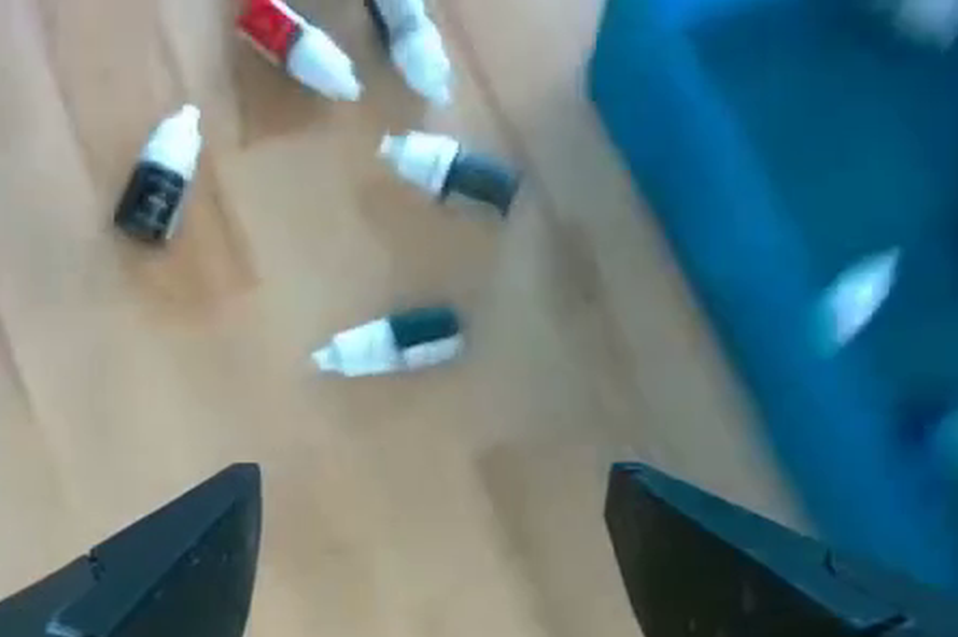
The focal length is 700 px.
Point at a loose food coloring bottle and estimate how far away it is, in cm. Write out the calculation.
Position in the image: (390, 338)
Opposite edges: (313, 359), (460, 329)
Apparent size = √((460 − 313)² + (359 − 329)²) = 150 px
Physical size ≈ 5.0 cm
Depth = focal length × physical size / apparent size = 700 × 5.0 / 150 = 23.3 cm
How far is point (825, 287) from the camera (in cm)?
25.1
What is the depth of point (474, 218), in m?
0.247
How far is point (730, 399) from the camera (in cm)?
24.6
